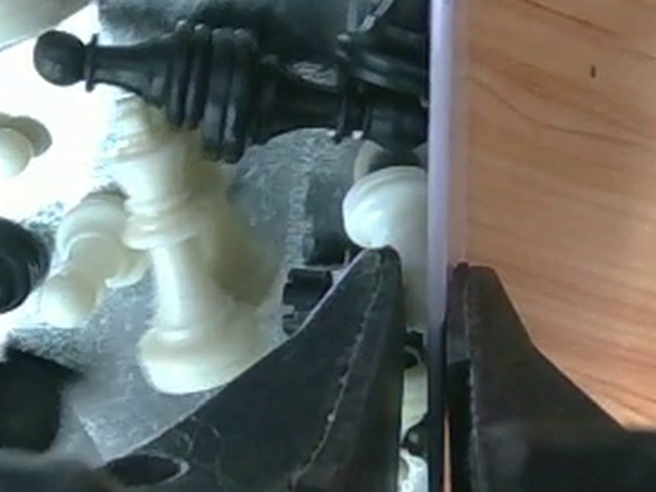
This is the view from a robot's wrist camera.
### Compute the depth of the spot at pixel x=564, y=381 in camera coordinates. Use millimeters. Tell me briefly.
The distance from the camera to the spot at pixel x=564, y=381 is 95mm.

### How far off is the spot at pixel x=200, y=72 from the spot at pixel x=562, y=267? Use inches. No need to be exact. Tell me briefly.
distance from the spot at pixel x=562, y=267 to the spot at pixel x=200, y=72 is roughly 3in

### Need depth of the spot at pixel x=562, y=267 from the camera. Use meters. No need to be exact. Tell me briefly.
Along the camera's viewing axis, the spot at pixel x=562, y=267 is 0.17m out.

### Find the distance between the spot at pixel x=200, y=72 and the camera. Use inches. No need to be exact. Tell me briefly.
Measured from the camera, the spot at pixel x=200, y=72 is 6in away.

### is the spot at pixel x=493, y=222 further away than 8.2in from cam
No.

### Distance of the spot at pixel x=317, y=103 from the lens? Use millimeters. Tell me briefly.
Looking through the camera, the spot at pixel x=317, y=103 is about 158mm away.

